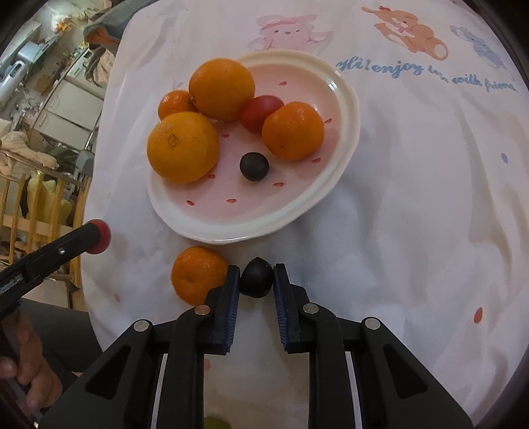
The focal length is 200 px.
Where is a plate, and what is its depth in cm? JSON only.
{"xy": [223, 207], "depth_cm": 16.2}
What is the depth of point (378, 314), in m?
0.100
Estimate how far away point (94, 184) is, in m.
0.226
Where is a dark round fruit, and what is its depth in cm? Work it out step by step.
Pixel: (254, 166)
Edge pixels: (239, 166), (269, 166)
Apparent size = 269 − 239 = 30 px
Actual size ≈ 2.2 cm
Depth = focal length × actual size / apparent size = 200 × 2.2 / 30 = 14.7 cm
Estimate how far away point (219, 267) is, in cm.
13.2
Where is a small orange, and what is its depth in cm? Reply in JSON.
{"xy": [294, 130], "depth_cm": 12.0}
